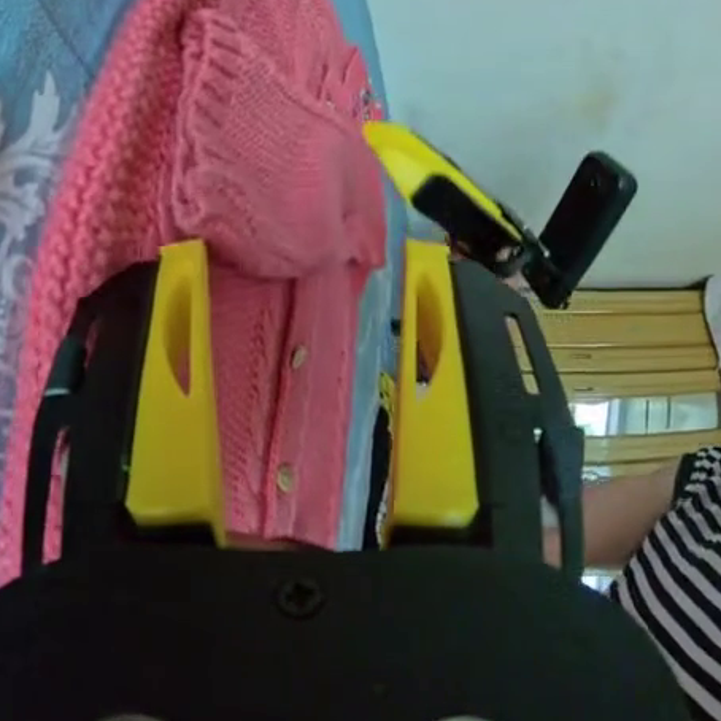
The camera depth at the surface at (35, 56) is 0.112 metres.
The depth of the surface at (680, 361) is 2.075 metres.
From the camera's viewpoint, the farther of the surface at (394, 566) and the surface at (670, 150) is the surface at (670, 150).
From the camera's viewpoint, the farther of the surface at (520, 104) and the surface at (192, 639) is the surface at (520, 104).
The estimated distance from the surface at (192, 639) to the surface at (520, 104) is 1.229 metres.
The estimated depth of the surface at (2, 229) from the camera is 0.119 metres.
